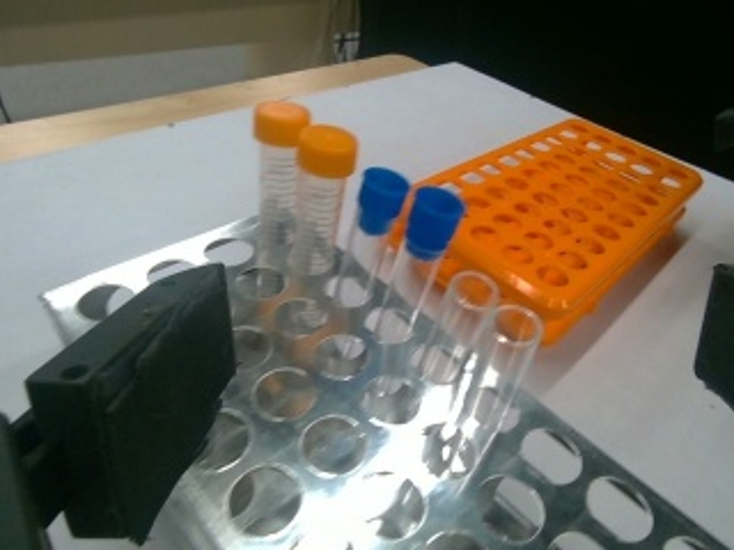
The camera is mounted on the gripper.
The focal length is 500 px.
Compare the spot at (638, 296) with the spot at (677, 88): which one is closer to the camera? The spot at (638, 296).
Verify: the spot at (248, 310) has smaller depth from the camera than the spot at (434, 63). Yes.
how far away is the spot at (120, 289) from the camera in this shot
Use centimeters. ~18.9 centimeters.
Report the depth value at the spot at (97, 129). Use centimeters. ~46.1 centimeters.
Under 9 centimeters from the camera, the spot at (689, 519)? No.
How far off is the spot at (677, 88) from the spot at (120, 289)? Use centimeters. ~112.5 centimeters.
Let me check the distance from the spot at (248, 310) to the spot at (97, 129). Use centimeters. ~36.8 centimeters.
